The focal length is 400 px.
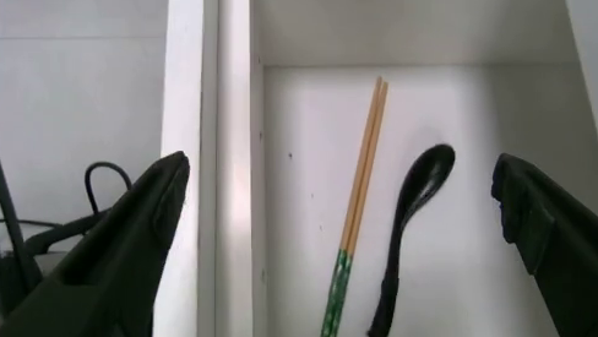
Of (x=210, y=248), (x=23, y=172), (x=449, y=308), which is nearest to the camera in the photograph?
(x=210, y=248)

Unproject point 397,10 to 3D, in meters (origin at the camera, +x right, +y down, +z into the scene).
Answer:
(0.074, -0.119, 0.299)

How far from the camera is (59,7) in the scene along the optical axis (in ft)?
3.06

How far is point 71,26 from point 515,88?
953 mm

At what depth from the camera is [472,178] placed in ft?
1.04

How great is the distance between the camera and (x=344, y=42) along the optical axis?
330 millimetres

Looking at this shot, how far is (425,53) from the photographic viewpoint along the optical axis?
1.092 feet

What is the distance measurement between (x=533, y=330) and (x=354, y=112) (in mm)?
222

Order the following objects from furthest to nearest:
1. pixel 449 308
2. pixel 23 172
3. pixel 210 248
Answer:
pixel 23 172 > pixel 449 308 > pixel 210 248

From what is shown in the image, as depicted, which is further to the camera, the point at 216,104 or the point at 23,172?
the point at 23,172

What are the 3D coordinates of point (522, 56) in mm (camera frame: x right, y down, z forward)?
(188, -94, 327)

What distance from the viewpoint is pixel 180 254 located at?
15.6 centimetres

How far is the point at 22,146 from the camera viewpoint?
0.84 meters

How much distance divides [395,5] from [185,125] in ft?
0.68

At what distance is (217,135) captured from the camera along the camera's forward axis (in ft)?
0.64

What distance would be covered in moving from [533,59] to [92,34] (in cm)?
91.2

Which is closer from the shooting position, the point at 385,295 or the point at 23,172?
the point at 385,295

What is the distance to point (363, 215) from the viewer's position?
1.069 feet

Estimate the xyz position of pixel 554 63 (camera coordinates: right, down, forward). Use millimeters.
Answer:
(215, -89, 326)

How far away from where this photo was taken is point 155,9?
886mm

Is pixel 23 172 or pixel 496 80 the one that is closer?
pixel 496 80

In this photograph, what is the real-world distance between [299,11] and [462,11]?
123 mm
